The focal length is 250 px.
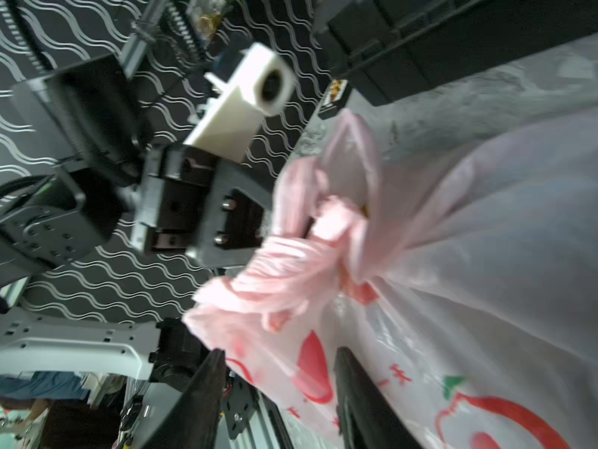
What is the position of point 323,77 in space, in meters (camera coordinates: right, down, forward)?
(0.064, -0.380, 0.696)

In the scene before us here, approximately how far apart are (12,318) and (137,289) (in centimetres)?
33.7

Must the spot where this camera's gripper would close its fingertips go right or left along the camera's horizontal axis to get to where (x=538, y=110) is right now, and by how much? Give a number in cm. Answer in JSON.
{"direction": "right", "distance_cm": 24.5}

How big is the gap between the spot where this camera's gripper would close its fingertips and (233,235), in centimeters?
8.4

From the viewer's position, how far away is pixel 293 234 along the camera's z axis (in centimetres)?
13.1

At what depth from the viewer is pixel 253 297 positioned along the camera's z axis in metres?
0.122

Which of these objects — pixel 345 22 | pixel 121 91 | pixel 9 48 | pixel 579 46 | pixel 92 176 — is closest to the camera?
pixel 121 91

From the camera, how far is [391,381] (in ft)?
0.591

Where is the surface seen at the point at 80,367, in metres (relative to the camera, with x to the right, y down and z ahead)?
(-0.293, 0.178, 0.319)

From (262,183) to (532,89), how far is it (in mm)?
316

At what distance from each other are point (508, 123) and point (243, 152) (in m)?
0.287

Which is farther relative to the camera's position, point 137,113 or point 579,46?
point 579,46

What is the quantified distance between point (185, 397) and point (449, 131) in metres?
0.378

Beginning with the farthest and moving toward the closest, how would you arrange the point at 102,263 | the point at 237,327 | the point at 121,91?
1. the point at 102,263
2. the point at 121,91
3. the point at 237,327

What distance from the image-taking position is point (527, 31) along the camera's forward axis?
267mm

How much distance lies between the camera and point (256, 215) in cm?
16.7

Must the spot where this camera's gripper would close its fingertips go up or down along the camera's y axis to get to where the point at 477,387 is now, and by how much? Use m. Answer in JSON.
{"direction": "down", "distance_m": 0.033}

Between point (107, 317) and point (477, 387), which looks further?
point (107, 317)

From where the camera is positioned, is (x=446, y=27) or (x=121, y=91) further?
(x=446, y=27)

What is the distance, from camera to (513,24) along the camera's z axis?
0.264 meters

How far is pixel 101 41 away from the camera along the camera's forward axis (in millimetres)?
446

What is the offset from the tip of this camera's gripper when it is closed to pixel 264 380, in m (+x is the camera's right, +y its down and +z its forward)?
(-0.016, 0.043, 0.063)

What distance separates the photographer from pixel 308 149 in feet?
1.939

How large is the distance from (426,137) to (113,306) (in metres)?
0.754

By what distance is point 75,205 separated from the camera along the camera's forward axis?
0.637 ft

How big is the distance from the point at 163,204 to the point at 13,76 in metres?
0.553

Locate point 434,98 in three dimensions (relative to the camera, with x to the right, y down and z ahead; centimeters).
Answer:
(19.3, -17.0, 37.3)
